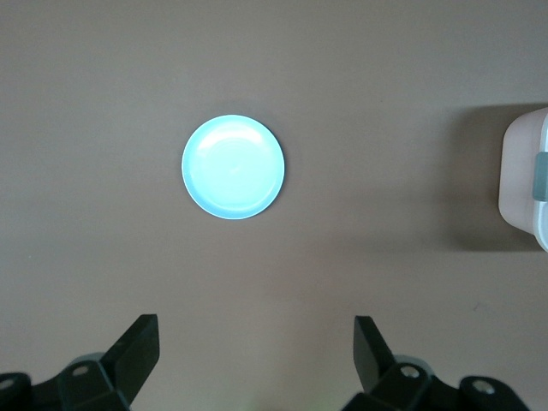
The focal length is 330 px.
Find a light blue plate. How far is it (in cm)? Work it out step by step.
Position in the image: (233, 167)
Opposite edges: (232, 115), (232, 218)
Span in the image = 218 − 115 = 103 px
True span ≈ 18.5 cm
Distance from the camera = focal length × true span ÷ span in the image = 330 × 18.5 ÷ 103 = 59.3 cm
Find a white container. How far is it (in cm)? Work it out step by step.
Position in the image: (524, 169)
Opposite edges: (523, 115), (523, 229)
Span in the image = 229 − 115 = 114 px
True span ≈ 18.0 cm
Distance from the camera = focal length × true span ÷ span in the image = 330 × 18.0 ÷ 114 = 52.1 cm
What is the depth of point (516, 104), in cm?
56.2
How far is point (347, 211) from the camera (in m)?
0.610
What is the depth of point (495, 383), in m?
0.096
